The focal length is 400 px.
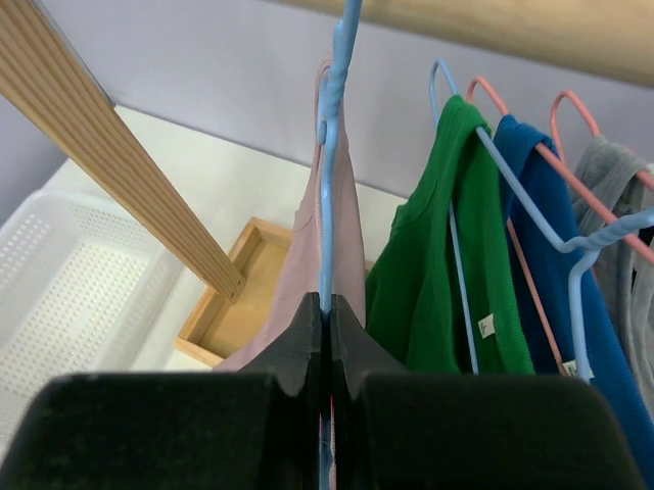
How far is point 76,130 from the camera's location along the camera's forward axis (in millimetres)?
276

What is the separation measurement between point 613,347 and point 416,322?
181 mm

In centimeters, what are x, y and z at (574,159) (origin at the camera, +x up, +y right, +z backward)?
(11.3, 30.8, -50.0)

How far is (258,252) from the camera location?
682 millimetres

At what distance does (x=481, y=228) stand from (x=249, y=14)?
442 millimetres

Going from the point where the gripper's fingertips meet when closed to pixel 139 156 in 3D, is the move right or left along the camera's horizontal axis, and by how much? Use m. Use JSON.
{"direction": "left", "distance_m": 0.162}

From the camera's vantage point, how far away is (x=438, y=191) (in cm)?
28.4

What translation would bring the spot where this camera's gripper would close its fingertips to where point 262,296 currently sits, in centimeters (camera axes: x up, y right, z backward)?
(-5.7, -11.0, -50.1)

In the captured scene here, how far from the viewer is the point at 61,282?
67.6 centimetres

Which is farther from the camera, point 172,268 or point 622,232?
point 172,268

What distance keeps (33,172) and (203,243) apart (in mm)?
557

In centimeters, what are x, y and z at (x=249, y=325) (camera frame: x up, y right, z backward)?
(-11.9, -12.8, -62.9)

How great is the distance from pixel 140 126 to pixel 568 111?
78.4cm

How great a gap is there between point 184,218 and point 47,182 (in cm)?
53.6

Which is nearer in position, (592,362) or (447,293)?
(592,362)

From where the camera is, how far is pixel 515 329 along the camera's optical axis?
221 millimetres

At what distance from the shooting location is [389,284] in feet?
1.351

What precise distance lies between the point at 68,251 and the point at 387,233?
56.2 centimetres

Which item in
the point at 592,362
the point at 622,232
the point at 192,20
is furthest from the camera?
the point at 192,20

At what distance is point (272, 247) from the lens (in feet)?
2.262

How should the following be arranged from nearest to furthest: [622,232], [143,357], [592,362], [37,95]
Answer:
[622,232], [592,362], [37,95], [143,357]

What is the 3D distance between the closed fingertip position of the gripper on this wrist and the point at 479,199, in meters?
0.156

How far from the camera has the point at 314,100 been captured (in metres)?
0.612

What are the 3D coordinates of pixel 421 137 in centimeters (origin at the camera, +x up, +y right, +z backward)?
(16.4, 13.2, -58.3)

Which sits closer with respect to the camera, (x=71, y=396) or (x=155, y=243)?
(x=71, y=396)

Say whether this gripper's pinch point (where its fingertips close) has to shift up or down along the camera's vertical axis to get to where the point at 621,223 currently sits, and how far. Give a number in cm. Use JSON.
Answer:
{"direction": "up", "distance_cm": 2.8}

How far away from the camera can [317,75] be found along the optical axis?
1.817 feet
